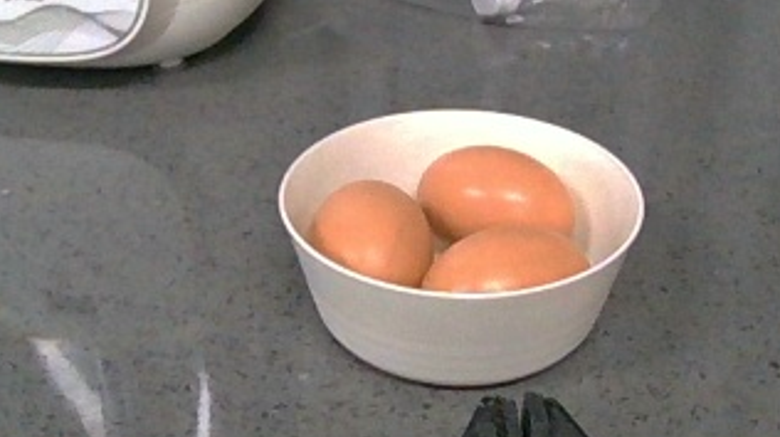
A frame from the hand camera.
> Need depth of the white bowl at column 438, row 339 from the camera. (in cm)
29 centimeters, roughly.
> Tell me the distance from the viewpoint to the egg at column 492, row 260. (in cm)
Roughly 29 centimeters.
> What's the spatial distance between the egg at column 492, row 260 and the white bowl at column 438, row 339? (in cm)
I'd say 3 centimeters.
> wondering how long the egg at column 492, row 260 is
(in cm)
It's 5 centimeters long.
